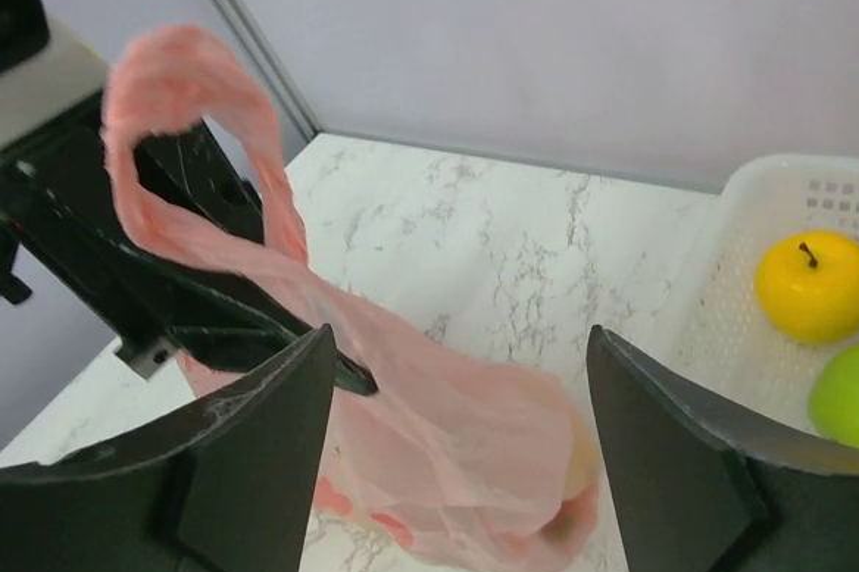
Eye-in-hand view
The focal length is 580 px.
### Measuring the gap starting at the yellow fruit at pixel column 818, row 281 and ending at the gripper, which direction would the ruler point, from the camera's view, right or left?
left

### In the camera image, with column numbers increasing rightward, does the yellow fruit at pixel column 818, row 281 have a larger or smaller column number than the gripper?
larger

